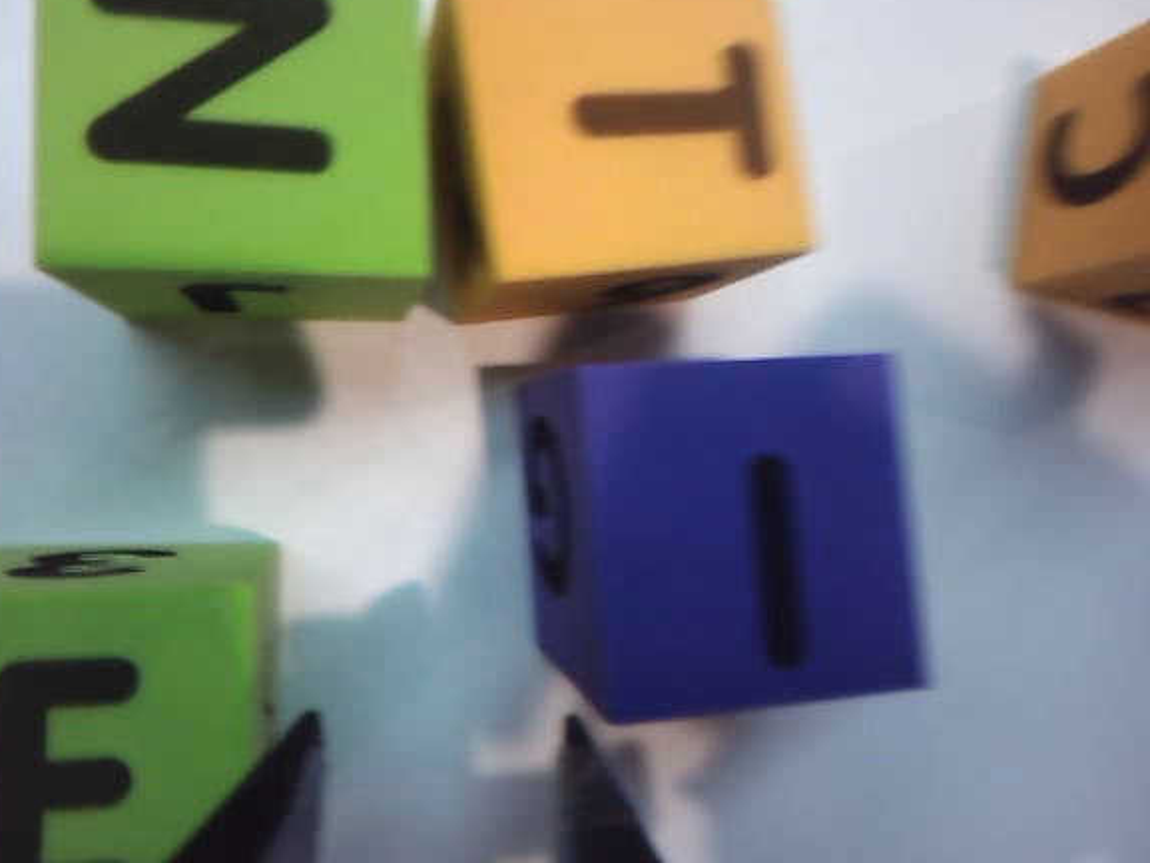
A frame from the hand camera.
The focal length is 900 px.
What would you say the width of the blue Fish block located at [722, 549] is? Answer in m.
approximately 0.062 m

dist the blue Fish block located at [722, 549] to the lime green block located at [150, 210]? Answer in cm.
approximately 9.1 cm

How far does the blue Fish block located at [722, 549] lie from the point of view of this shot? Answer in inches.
approximately 5.2 in

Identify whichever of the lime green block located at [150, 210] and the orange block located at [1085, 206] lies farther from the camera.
the orange block

